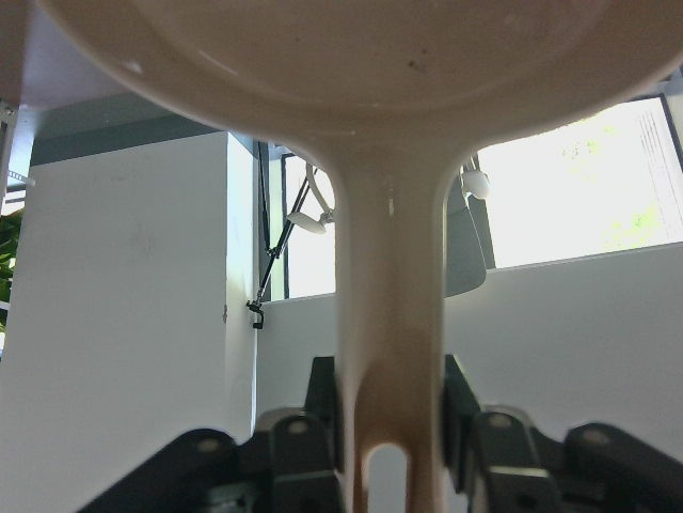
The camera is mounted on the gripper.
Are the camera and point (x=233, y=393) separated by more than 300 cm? no
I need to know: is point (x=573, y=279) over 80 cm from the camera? yes
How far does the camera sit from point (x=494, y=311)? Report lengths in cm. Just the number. 165
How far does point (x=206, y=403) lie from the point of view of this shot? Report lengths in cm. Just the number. 165
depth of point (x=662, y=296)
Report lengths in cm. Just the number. 154
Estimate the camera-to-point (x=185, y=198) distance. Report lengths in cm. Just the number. 186
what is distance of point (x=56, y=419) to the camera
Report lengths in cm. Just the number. 174
